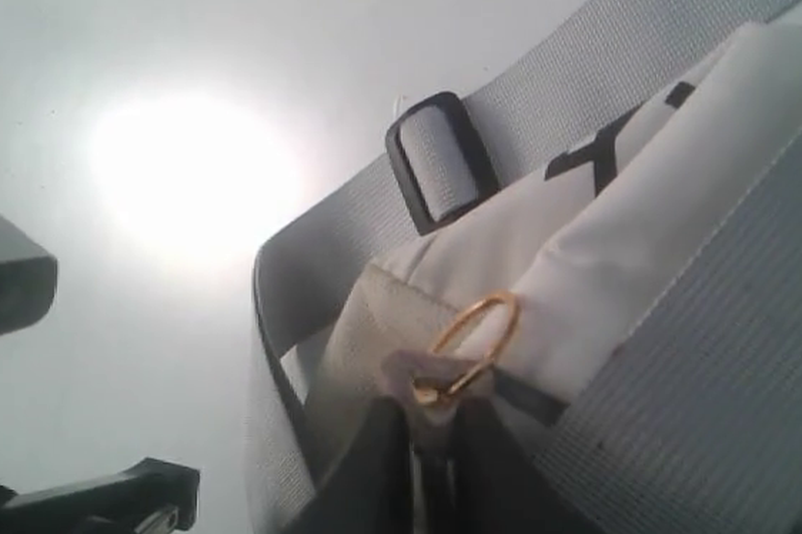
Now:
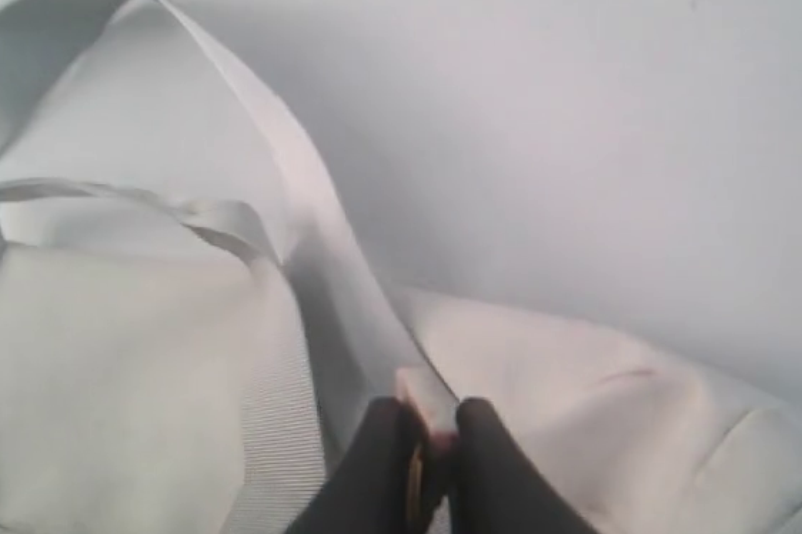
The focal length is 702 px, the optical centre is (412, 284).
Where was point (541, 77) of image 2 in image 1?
out of view
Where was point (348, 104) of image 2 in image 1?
out of view
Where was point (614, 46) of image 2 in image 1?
out of view
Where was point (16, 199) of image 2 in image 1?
out of view
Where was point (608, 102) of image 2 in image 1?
out of view
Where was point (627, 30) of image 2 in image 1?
out of view
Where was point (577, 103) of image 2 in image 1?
out of view
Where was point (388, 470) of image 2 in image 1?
on the gripper
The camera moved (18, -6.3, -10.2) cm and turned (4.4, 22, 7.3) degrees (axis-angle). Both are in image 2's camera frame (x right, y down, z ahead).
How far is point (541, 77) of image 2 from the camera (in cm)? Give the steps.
Same point in image 1: out of view, so can't triangulate
Depth: about 22.5 cm
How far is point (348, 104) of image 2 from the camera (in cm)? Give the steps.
Same point in image 1: out of view, so can't triangulate
Depth: about 25.0 cm
